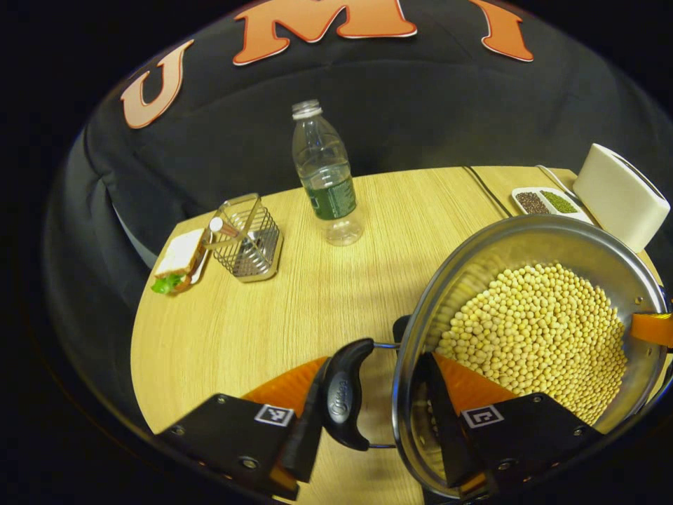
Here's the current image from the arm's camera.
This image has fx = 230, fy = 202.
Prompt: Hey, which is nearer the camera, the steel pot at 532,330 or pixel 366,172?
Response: steel pot at 532,330

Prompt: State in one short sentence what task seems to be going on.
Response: The gripper seems to be grasping or moving a pot of beans.

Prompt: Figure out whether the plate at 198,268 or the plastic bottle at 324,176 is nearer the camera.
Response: plastic bottle

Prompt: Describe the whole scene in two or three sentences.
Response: A light wood-patterned table stands in front of a dark cloth backdrop with large orange and pale letters. On it are a sandwich, a small wire basket, a clear bottle with a green label, a divided dish, a white boxy object and a metal pot of pale yellow beans. Black and orange gripper fingers reach in from the bottom of the view.

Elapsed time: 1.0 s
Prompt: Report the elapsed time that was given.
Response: 1.0 s

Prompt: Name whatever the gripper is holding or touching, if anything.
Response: The side of a metal pot

